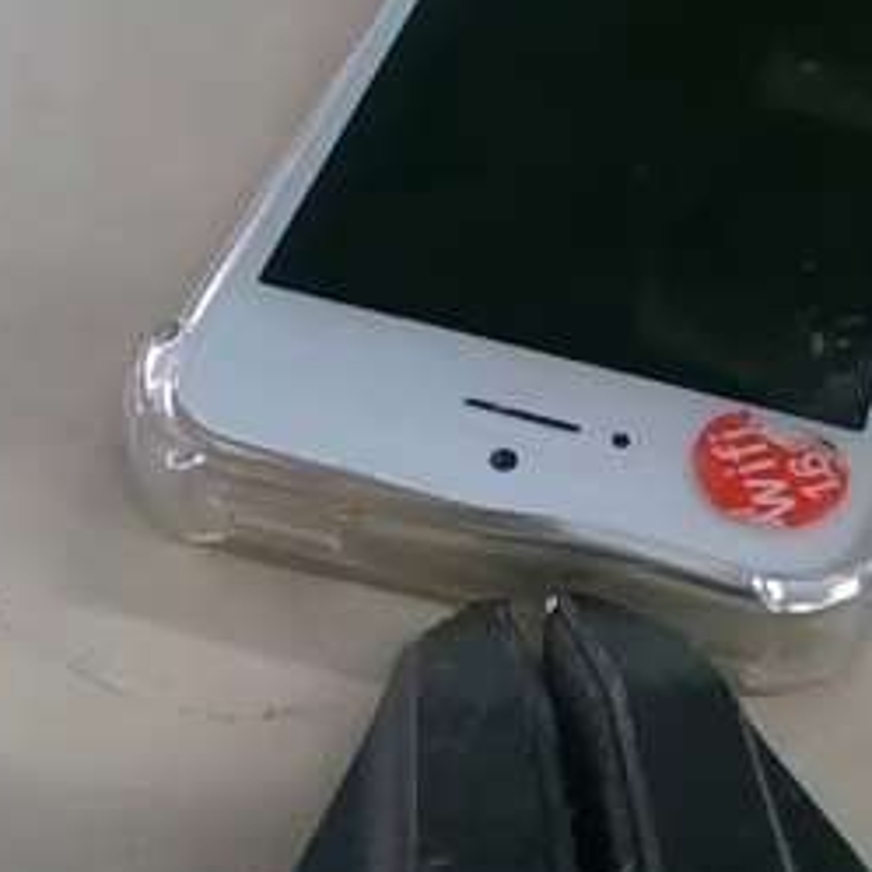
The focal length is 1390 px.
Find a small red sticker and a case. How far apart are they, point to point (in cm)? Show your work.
Small red sticker: at (765, 471), depth ≈ 9.9 cm
Case: at (779, 628), depth ≈ 9.5 cm
Gap across the image ≈ 1.1 cm
Depth gap = 9.9 − 9.5 = 0.4 cm
Total distance = √(gap across the image² + depth gap²) = √(1.1² + 0.4²) = 1.2 cm
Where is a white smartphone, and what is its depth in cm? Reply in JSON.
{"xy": [600, 250], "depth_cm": 11.2}
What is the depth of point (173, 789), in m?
0.094
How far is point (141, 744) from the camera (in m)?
0.097
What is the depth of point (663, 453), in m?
0.101
